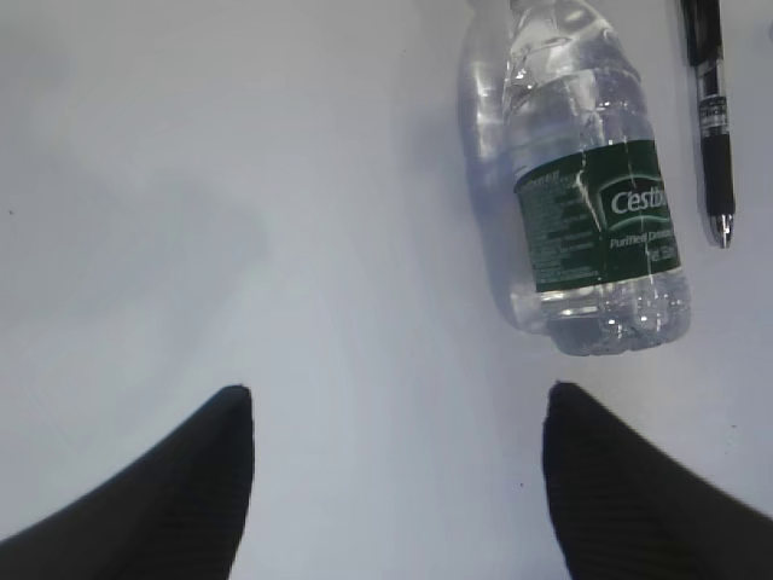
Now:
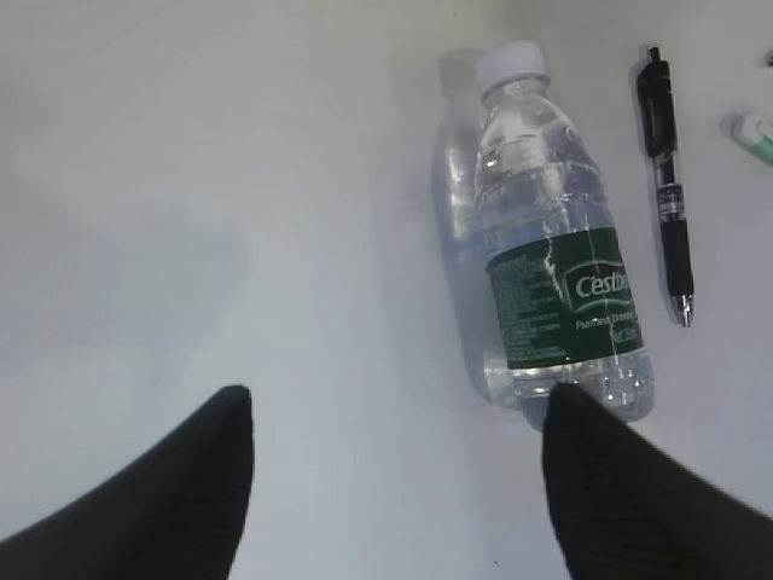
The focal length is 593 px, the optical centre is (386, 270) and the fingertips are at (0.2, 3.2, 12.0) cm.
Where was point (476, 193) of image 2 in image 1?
[504, 109]
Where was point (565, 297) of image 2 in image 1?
[599, 215]
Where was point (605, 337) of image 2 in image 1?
[641, 256]
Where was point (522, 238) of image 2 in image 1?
[553, 154]
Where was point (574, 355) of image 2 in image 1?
[606, 275]
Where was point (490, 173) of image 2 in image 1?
[520, 85]
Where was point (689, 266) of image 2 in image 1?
[730, 184]
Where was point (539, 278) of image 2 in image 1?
[571, 195]
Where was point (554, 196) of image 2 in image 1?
[590, 105]
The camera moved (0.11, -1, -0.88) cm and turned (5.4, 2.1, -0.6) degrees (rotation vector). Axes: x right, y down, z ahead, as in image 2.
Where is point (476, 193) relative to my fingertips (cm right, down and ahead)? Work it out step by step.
In image 1: (504, 109)
Lens distortion: small
Corrected for the turn = (504, 109) rotated by (-5.4, -2.1, 0.6) degrees = (481, 170)
Parallax in y = 170 − 193 = -23 px
Pixels from centre = 170 − 270 = -100 px
Depth = (focal length × move down − pixels from centre × move ahead) / parallax = (593 × (-1) − (-100) × (-0.88)) / (-23) = (-593 − 88) / (-23) = -681 / (-23) = 29.6 cm
Right of the camera = (x − centre x) × depth / focal length = (476 − 386) × 29.6 / 593 = 4.5 cm
Down from the camera = (y − centre y) × depth / focal length = (193 − 270) × 29.6 / 593 = -3.8 cm
From the fingertips = (right, down, depth) − fingertips = (4.5, -3.8, 29.6) − (0.2, 3.2, 12.0) = (4.3, -7.0, 17.6) cm
Would closing now pinch that exact spot? no
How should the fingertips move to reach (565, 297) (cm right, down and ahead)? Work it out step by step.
In image 1: (599, 215)
Lens distortion: small
Corrected for the turn = (599, 215) rotated by (-5.4, -2.1, 0.6) degrees = (574, 273)
Parallax in y = 273 − 297 = -24 px
Pixels from centre = 273 − 270 = 3 px
Depth = (focal length × move down − pixels from centre × move ahead) / parallax = (593 × (-1) − 3 × (-0.88)) / (-24) = (-593 − (-2.64)) / (-24) = -590.36 / (-24) = 24.6 cm
Right of the camera = (x − centre x) × depth / focal length = (565 − 386) × 24.6 / 593 = 7.4 cm
Down from the camera = (y − centre y) × depth / focal length = (297 − 270) × 24.6 / 593 = 1.1 cm
From the fingertips = (right, down, depth) − fingertips = (7.4, 1.1, 24.6) − (0.2, 3.2, 12.0) = (7.2, -2.1, 12.6) cm
Would closing now pinch that exact spot? no
